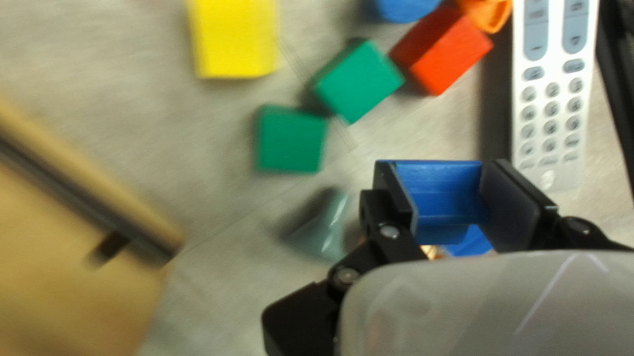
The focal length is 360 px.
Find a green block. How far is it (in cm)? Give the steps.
Pixel: (360, 78)
Endpoints: (326, 104), (387, 56)
Size in the image = √((387 - 326)² + (104 - 56)²) = 78 px
Real size ≈ 4.1 cm
Depth = focal length · real size / size in the image = 360 · 4.1 / 78 = 18.9 cm
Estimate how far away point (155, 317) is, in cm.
30.3
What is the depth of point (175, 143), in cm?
23.7
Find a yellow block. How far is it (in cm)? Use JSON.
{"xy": [234, 29], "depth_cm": 17.8}
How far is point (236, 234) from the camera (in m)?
0.27
